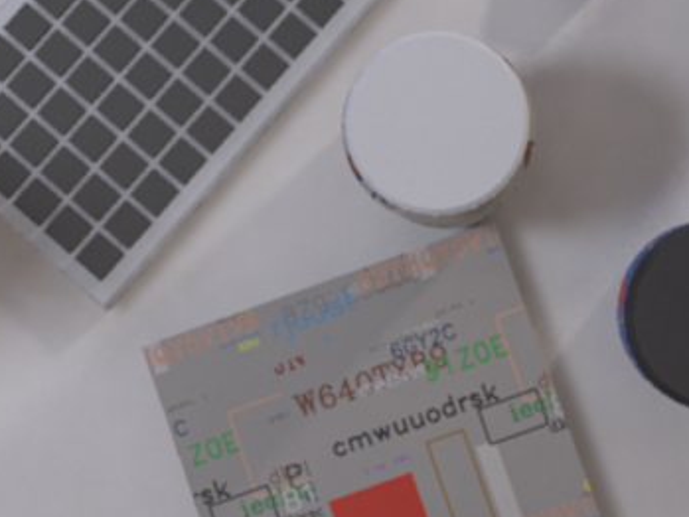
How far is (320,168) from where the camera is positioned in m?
0.604

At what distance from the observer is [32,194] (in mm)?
600

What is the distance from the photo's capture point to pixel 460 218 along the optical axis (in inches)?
19.54

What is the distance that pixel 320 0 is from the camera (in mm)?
586

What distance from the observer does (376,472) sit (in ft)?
1.922

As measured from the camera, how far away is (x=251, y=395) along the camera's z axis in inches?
23.29

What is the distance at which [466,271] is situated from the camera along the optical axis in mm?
581
